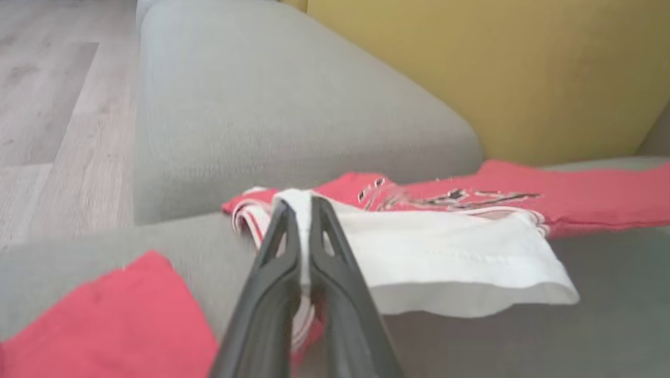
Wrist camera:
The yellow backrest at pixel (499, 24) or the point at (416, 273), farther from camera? the yellow backrest at pixel (499, 24)
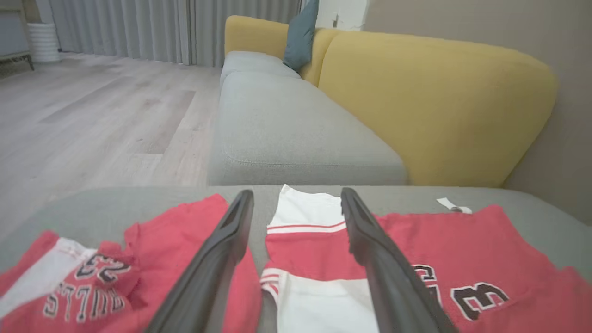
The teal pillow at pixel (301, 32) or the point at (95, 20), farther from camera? the point at (95, 20)
